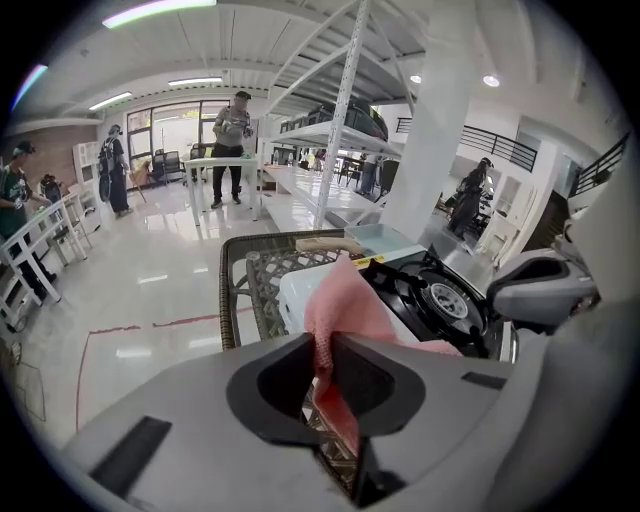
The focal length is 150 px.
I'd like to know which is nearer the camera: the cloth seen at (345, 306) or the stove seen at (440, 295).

Depth-wise, of the cloth seen at (345, 306) and the stove seen at (440, 295), the nearer is the cloth.

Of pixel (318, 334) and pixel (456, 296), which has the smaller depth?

Between pixel (318, 334) and pixel (456, 296), the lens is nearest to pixel (318, 334).

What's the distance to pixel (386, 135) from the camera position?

The range from the camera to pixel (386, 135) is 78.4cm.

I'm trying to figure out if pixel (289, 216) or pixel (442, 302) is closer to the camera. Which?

Between pixel (289, 216) and pixel (442, 302), the one closer to the camera is pixel (442, 302).

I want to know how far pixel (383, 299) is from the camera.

By my estimate, pixel (383, 299) is 16.3cm from the camera.

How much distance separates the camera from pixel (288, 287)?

Measured from the camera, pixel (288, 287) is 15.9cm away.

